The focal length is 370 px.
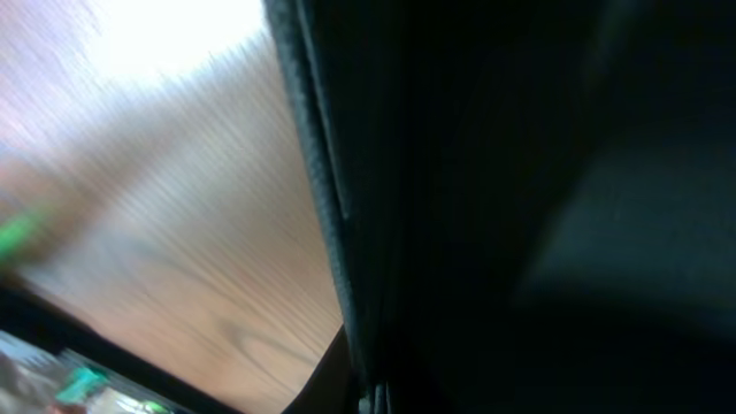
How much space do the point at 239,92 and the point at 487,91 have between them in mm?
88

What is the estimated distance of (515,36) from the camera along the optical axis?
0.107m

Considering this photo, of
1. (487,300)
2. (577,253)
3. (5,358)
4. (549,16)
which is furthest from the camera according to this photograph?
(5,358)

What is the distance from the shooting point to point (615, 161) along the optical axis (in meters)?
0.128

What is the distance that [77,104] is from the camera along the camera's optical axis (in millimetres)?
157

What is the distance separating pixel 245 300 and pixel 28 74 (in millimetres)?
160

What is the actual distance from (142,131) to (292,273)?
4.08 inches

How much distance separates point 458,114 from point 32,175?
22.2 cm

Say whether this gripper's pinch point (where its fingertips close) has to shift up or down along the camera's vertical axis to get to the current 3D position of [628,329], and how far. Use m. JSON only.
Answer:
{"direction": "down", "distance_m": 0.026}

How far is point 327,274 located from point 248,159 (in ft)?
0.262

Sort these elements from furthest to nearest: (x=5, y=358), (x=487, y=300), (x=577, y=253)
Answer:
(x=5, y=358), (x=487, y=300), (x=577, y=253)

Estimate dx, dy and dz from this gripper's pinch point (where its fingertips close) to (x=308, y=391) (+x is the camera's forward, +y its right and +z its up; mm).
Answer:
(-35, -9, 4)

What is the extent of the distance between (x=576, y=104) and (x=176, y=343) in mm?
346

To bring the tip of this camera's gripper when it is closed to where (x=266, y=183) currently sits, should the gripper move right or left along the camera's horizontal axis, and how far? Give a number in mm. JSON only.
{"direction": "left", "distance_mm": 46}

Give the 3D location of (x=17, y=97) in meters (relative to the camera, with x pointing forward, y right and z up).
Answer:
(0.160, -0.153, 0.048)

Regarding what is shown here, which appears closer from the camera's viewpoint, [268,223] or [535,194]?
[535,194]

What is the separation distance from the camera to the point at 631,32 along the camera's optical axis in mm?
102

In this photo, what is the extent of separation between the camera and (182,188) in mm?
181

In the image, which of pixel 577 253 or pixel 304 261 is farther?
pixel 304 261

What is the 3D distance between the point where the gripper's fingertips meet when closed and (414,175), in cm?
7.0

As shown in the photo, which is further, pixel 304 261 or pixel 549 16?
pixel 304 261

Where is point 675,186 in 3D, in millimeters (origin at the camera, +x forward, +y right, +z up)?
(129, 106, 7)

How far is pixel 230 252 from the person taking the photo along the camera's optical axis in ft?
0.692

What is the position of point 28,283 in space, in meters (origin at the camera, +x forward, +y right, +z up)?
(0.295, -0.274, -0.061)

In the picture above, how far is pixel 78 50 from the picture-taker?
13.8 centimetres

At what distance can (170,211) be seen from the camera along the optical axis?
0.195m

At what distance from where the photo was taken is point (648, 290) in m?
0.163
